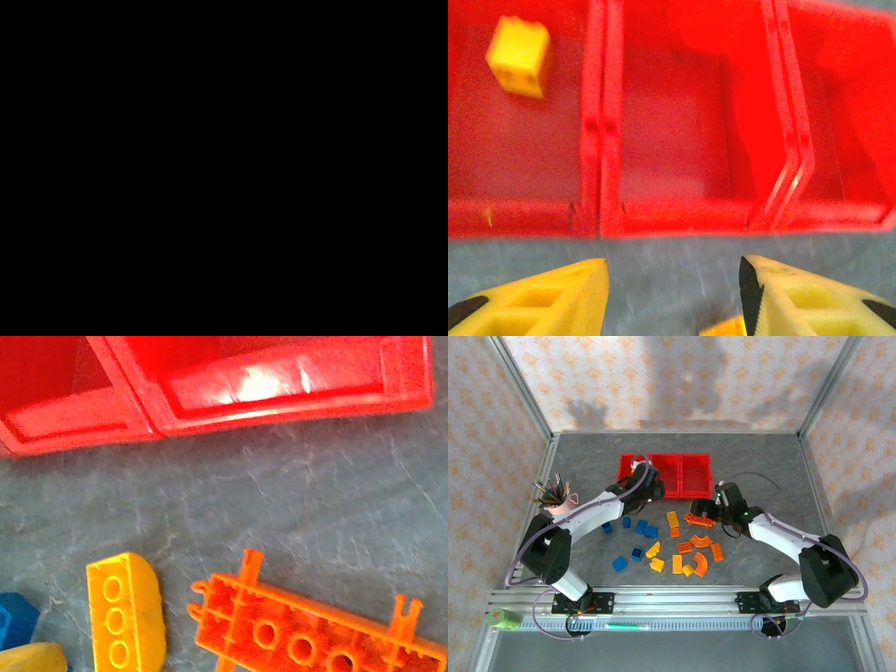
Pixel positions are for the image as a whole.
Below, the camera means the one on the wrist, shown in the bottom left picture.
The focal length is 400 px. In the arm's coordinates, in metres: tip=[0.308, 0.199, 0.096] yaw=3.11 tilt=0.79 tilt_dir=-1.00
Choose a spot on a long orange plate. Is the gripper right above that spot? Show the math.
Long orange plate: at (325, 654)
Where the gripper would land: (351, 632)
Error right in the picture ~ -0.010 m
Error up in the picture ~ -0.009 m
Picture right, in the arm's axes = (cos(yaw), sin(yaw)) = (cos(3.11), sin(3.11)) = (-1.000, 0.032)
Picture up, in the arm's axes = (-sin(yaw), cos(yaw)) = (-0.032, -1.000)
Move = error right * picture right + error up * picture up = -0.010 * (-1.000, 0.032) + (-0.009) * (-0.032, -1.000) = (0.010, 0.009) m
Target = tip + move = (0.308, 0.199) + (0.010, 0.009) = (0.318, 0.208) m
Length of the move = sqrt(0.010**2 + 0.009**2) = 0.013 m
Lined up (within 0.02 m)? 0.013 < 0.02, so yes
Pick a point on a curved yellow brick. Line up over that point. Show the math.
Curved yellow brick: at (123, 617)
Where the gripper would land: (351, 632)
Error right in the picture ~ -0.112 m
Error up in the picture ~ 0.000 m
Picture right, in the arm's axes = (cos(yaw), sin(yaw)) = (cos(3.11), sin(3.11)) = (-1.000, 0.032)
Picture up, in the arm's axes = (-sin(yaw), cos(yaw)) = (-0.032, -1.000)
Move = error right * picture right + error up * picture up = -0.112 * (-1.000, 0.032) + 0.000 * (-0.032, -1.000) = (0.112, -0.004) m
Target = tip + move = (0.308, 0.199) + (0.112, -0.004) = (0.420, 0.195) m
Length of the move = sqrt(0.112**2 + (-0.004)**2) = 0.112 m
Lined up before the move (within 0.02 m)? 0.112 >= 0.02, so no
